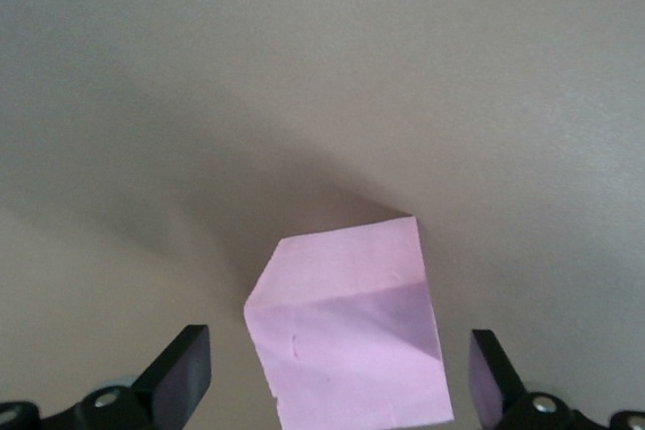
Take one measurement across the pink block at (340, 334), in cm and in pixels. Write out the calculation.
Actual size ≈ 5.9 cm
Endpoints: (256, 350), (433, 317)
Size in the image = sqrt((433 - 256)^2 + (350 - 317)^2) = 180 px
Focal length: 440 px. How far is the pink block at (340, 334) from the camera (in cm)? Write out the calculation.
Depth = focal length * actual size / size in the image = 440 * 5.9 / 180 = 14.4 cm
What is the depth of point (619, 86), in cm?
17.9
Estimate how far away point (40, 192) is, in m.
0.200
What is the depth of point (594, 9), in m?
0.171
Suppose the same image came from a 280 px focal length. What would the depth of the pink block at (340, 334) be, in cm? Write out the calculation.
Depth = focal length * actual size / size in the image = 280 * 5.9 / 180 = 9.2 cm
